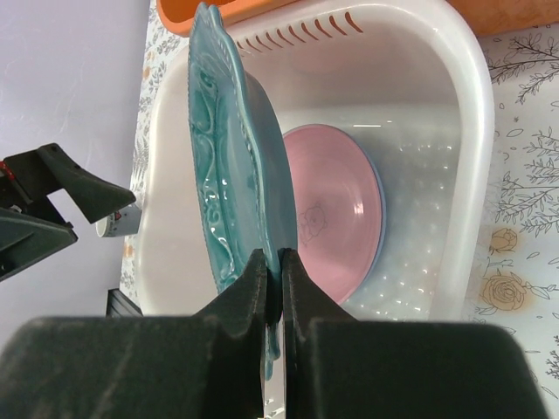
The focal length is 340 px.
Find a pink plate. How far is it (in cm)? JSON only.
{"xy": [336, 188], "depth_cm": 34.8}
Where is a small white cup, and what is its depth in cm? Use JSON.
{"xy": [123, 223], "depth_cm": 67.3}
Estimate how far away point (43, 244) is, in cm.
29.3
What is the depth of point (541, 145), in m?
0.245
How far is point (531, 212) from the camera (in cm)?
24.7
